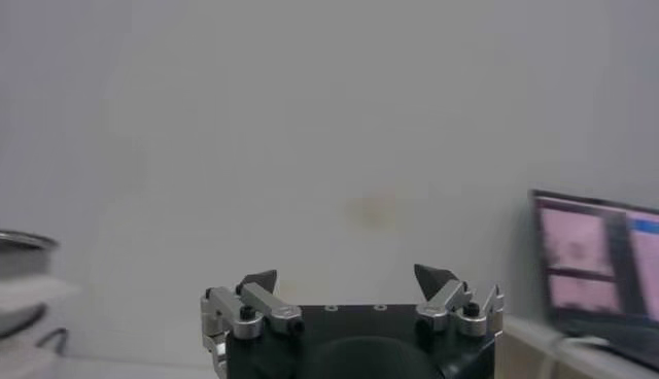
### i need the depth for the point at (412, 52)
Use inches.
28.2 inches.

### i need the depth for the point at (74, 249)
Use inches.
23.7 inches.

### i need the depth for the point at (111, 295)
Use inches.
23.5 inches.

